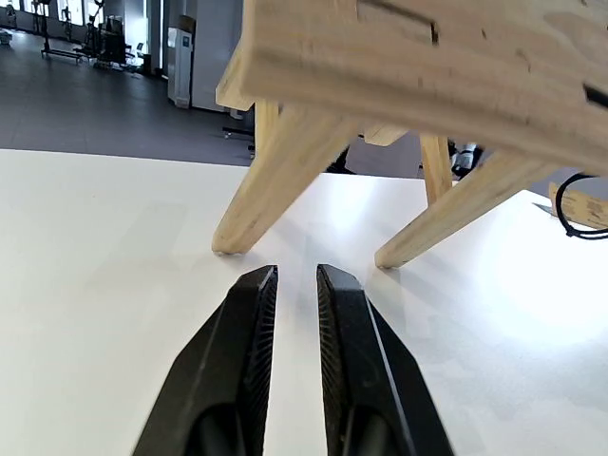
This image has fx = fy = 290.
Operator: How far into the scene is point (267, 288), counting from the camera in mm? Leave out the unit.
Robot: 82
Operator: Give me the range from the camera to point (270, 330). (Unit: mm) Leave out the unit.
Robot: 79
Operator: Compute the depth of point (333, 319) in camera coordinates. (Unit: mm) Leave out the unit.
Robot: 68
Operator: From this vantage point, how far off is point (522, 181) in mm? Leave out the unit.
Robot: 208
